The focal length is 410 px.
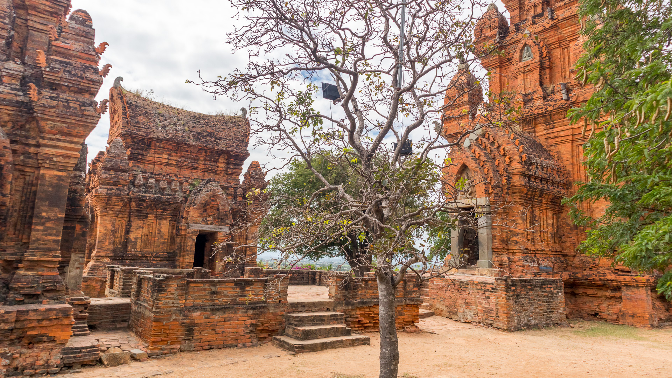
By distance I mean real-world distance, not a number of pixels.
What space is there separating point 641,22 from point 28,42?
1003cm

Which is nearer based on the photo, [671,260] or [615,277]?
[671,260]

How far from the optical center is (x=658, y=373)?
281 inches

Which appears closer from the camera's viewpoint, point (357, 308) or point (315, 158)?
point (357, 308)

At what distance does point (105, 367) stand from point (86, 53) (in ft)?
17.8

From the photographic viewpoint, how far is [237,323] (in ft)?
25.8

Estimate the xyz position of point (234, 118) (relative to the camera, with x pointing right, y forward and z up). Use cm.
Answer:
(-468, 1883, 326)

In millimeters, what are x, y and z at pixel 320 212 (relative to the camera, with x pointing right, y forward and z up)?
(-242, 6332, -367)

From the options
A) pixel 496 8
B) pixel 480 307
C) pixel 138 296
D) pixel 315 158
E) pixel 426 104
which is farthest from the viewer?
pixel 315 158

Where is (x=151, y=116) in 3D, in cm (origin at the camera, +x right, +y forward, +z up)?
(-743, 1641, 292)

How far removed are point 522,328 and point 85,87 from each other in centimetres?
1122

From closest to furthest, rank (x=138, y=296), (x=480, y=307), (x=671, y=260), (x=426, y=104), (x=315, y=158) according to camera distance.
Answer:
(x=671, y=260) → (x=426, y=104) → (x=138, y=296) → (x=480, y=307) → (x=315, y=158)

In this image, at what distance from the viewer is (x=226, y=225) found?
1497 centimetres

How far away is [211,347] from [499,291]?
23.6ft

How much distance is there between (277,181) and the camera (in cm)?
2114

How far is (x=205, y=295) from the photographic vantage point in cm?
760

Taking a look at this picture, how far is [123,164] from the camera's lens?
554 inches

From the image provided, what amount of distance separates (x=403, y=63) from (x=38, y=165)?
624 cm

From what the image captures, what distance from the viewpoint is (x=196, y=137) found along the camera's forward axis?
56.4 ft

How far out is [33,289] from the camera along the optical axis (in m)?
6.33

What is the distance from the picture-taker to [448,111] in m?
14.8

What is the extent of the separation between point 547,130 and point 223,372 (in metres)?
14.1

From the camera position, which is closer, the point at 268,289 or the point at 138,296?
the point at 268,289
